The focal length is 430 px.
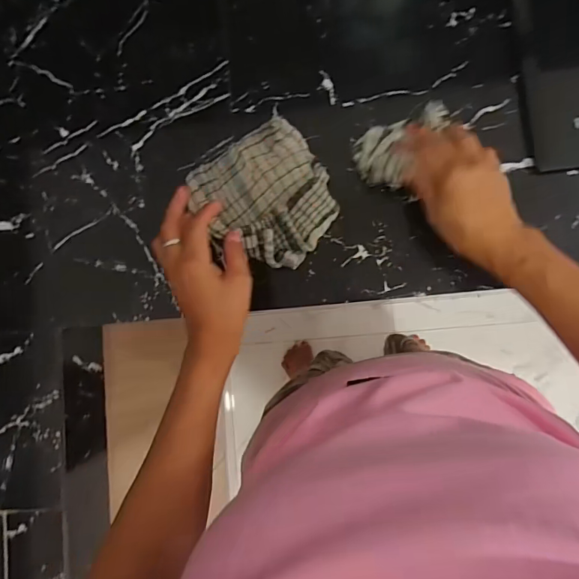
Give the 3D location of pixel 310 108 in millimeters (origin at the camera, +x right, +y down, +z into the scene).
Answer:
(24, -201, 472)

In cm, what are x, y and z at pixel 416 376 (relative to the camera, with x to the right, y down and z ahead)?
(9.8, 6.6, 32.6)

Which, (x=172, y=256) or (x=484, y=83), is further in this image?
(x=484, y=83)

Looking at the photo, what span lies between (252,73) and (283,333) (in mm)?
856

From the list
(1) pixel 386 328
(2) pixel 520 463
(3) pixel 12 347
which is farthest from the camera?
(1) pixel 386 328

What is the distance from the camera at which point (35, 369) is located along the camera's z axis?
0.490m

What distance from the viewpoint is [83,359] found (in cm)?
53.2

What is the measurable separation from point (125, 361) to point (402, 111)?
0.490 meters

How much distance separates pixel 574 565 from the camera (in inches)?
6.00

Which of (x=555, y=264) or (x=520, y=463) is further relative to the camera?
(x=555, y=264)

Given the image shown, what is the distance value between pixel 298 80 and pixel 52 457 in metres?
0.504

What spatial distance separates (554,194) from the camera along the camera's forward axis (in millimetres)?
433

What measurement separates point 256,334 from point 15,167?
0.818 m

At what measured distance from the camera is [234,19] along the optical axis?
0.491m

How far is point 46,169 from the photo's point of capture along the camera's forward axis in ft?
1.651

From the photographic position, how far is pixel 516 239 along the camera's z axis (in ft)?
1.172

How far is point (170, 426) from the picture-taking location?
1.168ft

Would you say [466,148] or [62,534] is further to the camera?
[62,534]

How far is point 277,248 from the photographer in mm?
451

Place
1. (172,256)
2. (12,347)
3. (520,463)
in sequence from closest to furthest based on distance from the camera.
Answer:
(520,463)
(172,256)
(12,347)

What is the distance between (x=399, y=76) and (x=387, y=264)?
0.679 ft

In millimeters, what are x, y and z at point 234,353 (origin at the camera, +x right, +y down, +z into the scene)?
(-50, 58, 384)

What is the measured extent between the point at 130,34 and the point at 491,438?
1.838ft
